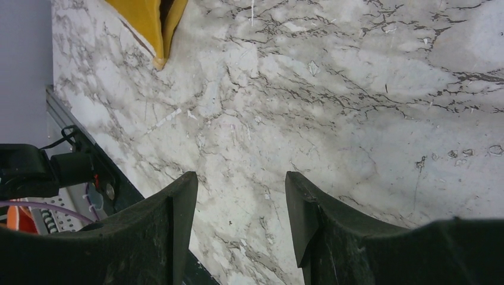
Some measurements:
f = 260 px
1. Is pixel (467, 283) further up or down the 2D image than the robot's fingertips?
down
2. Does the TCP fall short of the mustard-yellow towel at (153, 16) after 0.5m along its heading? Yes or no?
no
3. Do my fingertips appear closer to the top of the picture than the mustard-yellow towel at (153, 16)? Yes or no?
no
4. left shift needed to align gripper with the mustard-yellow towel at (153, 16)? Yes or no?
yes
